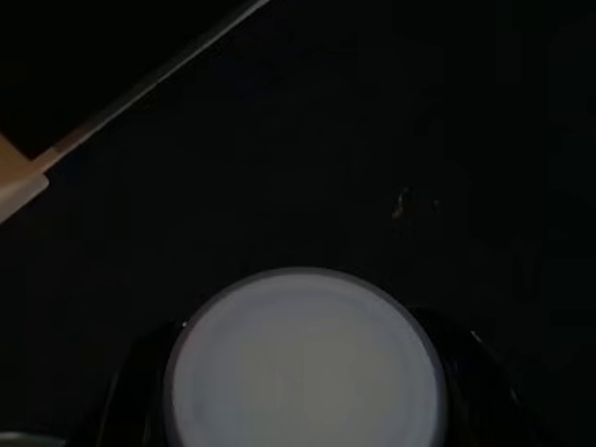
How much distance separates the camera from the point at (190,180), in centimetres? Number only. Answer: 65.4
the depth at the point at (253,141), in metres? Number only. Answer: 0.668
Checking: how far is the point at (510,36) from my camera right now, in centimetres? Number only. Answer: 71.4
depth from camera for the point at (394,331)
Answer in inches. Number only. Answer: 3.3
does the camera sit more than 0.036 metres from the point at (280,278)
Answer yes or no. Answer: Yes.
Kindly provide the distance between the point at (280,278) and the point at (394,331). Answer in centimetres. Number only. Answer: 1.6
